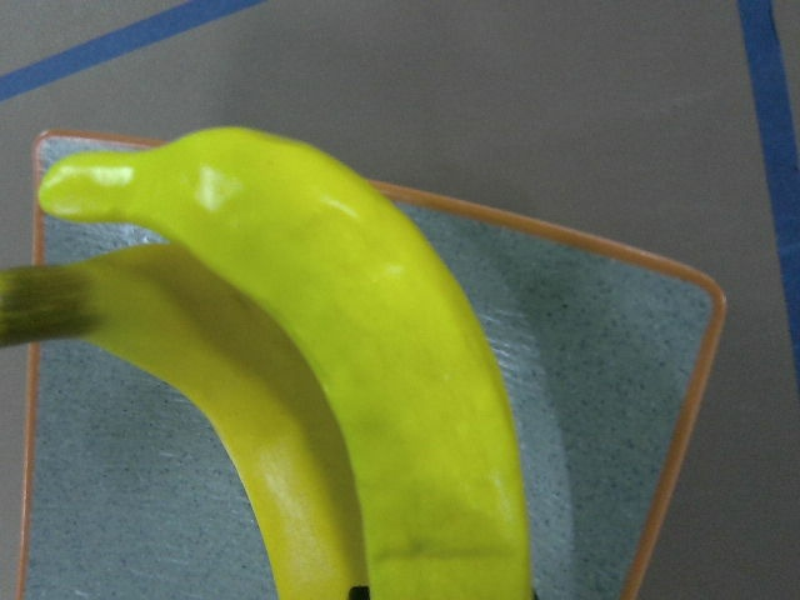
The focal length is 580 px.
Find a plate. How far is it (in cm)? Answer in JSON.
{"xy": [604, 328], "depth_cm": 15.9}
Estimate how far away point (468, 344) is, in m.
0.118
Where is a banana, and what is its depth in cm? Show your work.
Location: (284, 224)
Edges: (168, 145), (530, 574)
Size in the image = √((530 − 168)² + (574 − 145)²) = 561 px
True size ≈ 11.6 cm
Depth = focal length × true size ÷ size in the image = 580 × 11.6 ÷ 561 = 12.0 cm
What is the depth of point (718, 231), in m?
0.199
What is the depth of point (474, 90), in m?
0.209
